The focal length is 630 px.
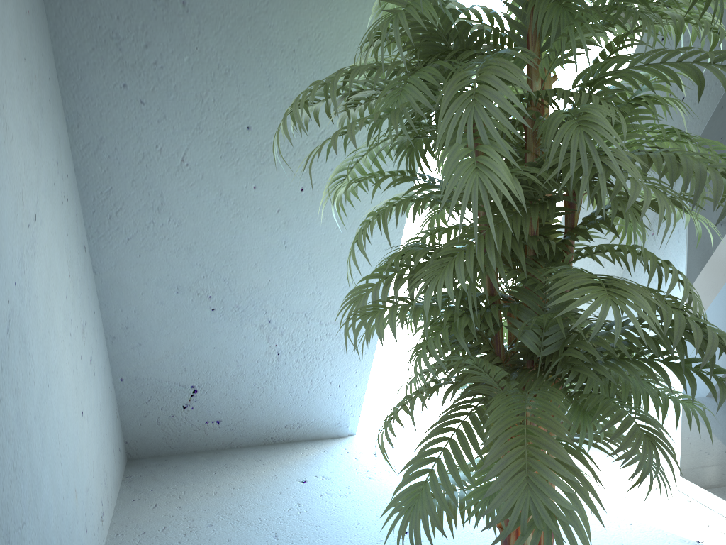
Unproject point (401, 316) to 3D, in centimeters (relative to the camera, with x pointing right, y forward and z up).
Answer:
(7, 117, -8)

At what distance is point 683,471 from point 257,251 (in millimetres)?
1914

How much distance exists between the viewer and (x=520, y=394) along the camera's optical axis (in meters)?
1.16

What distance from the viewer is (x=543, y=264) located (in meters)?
1.31

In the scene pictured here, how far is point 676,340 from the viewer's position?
1030mm

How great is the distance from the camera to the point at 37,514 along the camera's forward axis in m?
1.35

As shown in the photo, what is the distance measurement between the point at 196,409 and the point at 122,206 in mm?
1150

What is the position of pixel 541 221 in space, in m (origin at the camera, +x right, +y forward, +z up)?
(0.38, 1.32, 0.11)

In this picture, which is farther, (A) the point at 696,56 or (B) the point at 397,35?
(A) the point at 696,56

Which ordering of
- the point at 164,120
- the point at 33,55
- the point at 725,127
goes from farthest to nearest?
the point at 725,127 → the point at 164,120 → the point at 33,55

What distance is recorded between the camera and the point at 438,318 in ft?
5.10

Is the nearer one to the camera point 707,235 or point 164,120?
point 164,120

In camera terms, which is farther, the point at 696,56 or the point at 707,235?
the point at 707,235

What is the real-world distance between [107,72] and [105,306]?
0.92 metres

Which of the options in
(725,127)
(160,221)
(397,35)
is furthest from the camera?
(725,127)

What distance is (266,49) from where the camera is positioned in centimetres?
181

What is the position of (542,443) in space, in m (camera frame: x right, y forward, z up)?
(0.28, 0.99, -0.27)

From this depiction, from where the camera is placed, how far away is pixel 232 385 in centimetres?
279

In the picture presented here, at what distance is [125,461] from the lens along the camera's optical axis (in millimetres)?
2895

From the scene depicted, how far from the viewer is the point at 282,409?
9.78ft

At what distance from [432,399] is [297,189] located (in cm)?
195

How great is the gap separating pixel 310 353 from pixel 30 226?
1.53 m

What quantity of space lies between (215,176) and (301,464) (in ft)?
4.85
